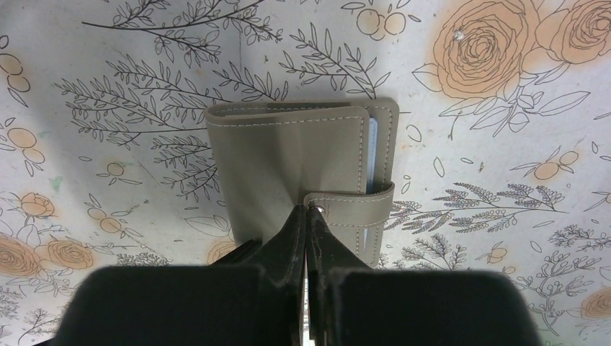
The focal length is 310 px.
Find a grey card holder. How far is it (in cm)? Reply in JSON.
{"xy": [291, 147], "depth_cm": 14.2}
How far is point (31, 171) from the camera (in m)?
0.160
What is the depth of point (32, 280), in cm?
20.9
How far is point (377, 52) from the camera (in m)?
0.127
